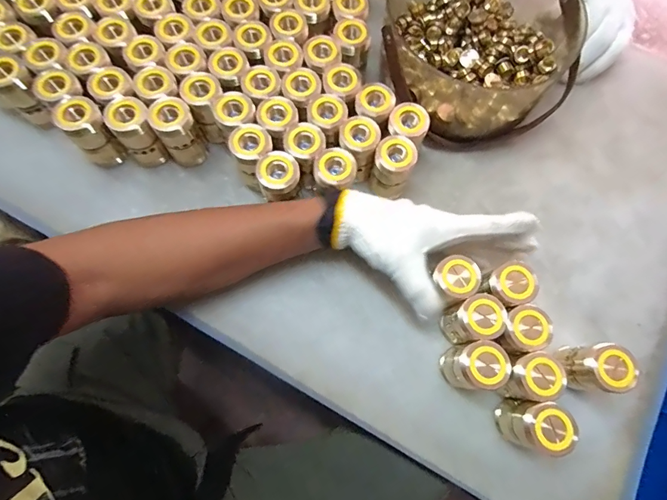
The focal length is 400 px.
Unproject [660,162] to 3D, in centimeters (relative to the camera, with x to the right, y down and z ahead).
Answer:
(38.9, -10.4, 46.4)

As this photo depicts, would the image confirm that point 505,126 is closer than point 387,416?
No

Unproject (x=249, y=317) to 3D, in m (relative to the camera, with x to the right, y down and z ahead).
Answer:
(-0.088, 0.071, 0.423)

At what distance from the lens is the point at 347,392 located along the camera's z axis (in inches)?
15.84

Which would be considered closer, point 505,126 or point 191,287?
point 191,287

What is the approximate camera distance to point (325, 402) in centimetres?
40.2

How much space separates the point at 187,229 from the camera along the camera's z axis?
0.350 meters

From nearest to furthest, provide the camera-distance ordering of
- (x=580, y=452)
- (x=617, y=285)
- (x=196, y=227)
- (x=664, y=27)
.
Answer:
1. (x=196, y=227)
2. (x=580, y=452)
3. (x=617, y=285)
4. (x=664, y=27)

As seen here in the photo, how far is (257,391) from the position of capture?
3.422ft

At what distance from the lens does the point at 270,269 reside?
40.4 cm

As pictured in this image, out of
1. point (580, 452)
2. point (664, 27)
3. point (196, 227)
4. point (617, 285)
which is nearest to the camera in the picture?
point (196, 227)

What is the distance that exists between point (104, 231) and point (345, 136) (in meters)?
0.237

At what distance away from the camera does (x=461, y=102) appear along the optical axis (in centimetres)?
45.0

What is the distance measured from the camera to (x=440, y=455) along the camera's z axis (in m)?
0.389

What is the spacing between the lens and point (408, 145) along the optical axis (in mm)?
395

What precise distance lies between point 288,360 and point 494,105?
13.85 inches

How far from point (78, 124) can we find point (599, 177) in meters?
0.566

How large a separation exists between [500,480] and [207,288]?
1.105ft

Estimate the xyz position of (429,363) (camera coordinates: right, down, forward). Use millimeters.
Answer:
(99, 117, 409)

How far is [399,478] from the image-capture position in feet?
1.543

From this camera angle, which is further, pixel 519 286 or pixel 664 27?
pixel 664 27

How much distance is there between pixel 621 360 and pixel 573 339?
64mm

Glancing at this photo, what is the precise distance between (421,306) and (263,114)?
9.66 inches
